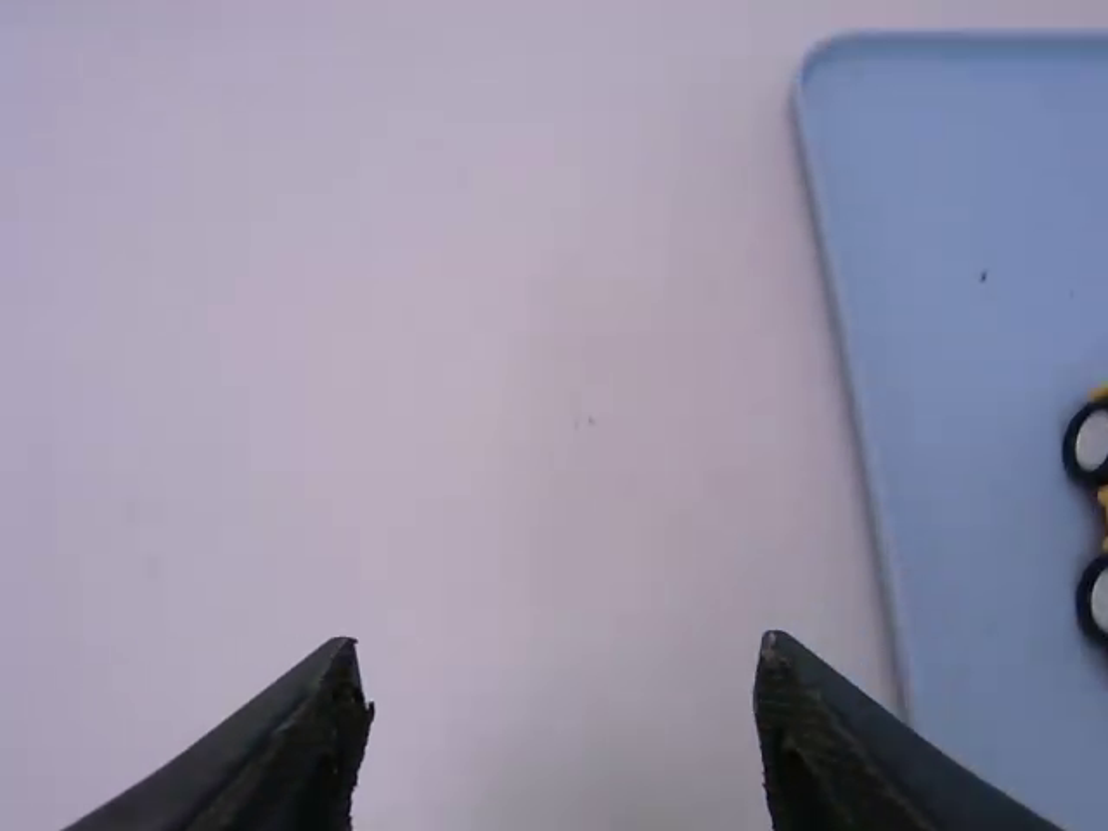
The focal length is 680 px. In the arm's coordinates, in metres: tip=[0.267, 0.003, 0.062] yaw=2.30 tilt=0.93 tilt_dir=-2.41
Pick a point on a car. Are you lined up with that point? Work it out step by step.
Car: at (1082, 449)
Spot straight below the gripper: (567, 722)
Gap right in the picture ≈ 0.161 m
Gap up in the picture ≈ 0.076 m
Picture right, in the arm's axes = (cos(yaw), sin(yaw)) = (cos(2.30), sin(2.30)) = (-0.666, 0.746)
Picture up, in the arm's axes = (-sin(yaw), cos(yaw)) = (-0.746, -0.666)
Move = gap right · picture right + gap up · picture up = 0.161 · (-0.666, 0.746) + 0.076 · (-0.746, -0.666) = (-0.164, 0.069) m
Target = tip + move = (0.267, 0.003) + (-0.164, 0.069) = (0.103, 0.072) m
Length of the move = √((-0.164)² + 0.069²) = 0.178 m
Lined up (within 0.02 m)? 0.178 ≥ 0.02, so no
